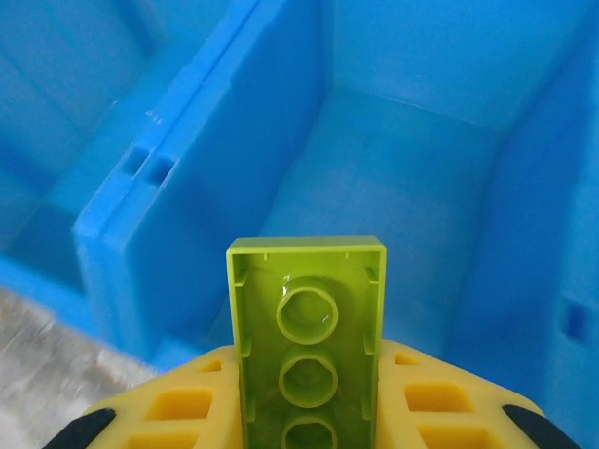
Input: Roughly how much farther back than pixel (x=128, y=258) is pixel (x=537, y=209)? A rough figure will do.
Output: about 2 centimeters
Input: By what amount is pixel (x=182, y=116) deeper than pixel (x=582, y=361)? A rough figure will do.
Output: about 4 centimeters
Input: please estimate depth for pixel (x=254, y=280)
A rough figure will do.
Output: about 8 centimeters
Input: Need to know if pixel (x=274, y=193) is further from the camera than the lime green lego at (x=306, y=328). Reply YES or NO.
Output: YES
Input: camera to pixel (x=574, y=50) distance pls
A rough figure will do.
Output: about 18 centimeters
